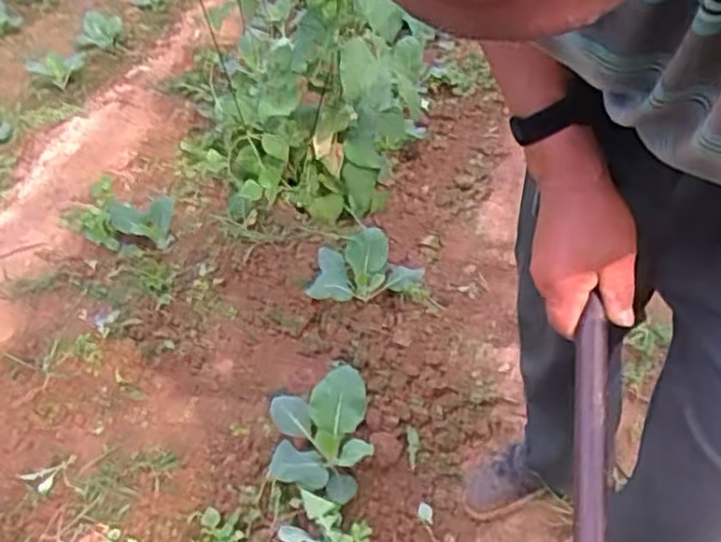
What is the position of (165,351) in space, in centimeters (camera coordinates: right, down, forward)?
(-44.2, 18.3, 165.7)

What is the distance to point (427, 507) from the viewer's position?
1.333 m

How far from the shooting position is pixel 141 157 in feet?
7.650

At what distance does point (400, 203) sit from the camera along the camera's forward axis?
2.133m

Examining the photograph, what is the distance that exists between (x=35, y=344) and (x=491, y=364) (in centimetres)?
102.8

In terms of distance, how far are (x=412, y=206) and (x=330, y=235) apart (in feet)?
0.993

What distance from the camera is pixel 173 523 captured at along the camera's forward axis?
1.308 m

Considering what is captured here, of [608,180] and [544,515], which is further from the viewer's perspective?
[544,515]

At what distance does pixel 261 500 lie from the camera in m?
1.337

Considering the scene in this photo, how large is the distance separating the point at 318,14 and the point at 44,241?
0.950m

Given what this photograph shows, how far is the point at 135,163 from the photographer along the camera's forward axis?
2297mm

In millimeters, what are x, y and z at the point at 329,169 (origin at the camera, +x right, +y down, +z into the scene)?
(-84, -272, 1960)

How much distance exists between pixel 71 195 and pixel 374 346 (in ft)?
3.481

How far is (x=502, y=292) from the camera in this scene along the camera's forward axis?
172.9cm

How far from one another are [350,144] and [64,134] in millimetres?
1152

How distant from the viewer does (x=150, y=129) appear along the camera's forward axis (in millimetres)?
2480

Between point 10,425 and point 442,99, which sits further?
point 442,99

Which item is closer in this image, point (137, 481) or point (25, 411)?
point (137, 481)

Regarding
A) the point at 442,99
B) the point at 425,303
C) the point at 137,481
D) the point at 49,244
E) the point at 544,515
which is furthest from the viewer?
the point at 442,99

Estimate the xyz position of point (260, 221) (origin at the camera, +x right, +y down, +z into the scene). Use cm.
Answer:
(-26.8, -13.3, 194.9)

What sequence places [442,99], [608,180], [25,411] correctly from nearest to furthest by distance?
1. [608,180]
2. [25,411]
3. [442,99]

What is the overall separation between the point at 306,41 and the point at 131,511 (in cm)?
110.2

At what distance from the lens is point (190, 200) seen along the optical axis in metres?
2.146
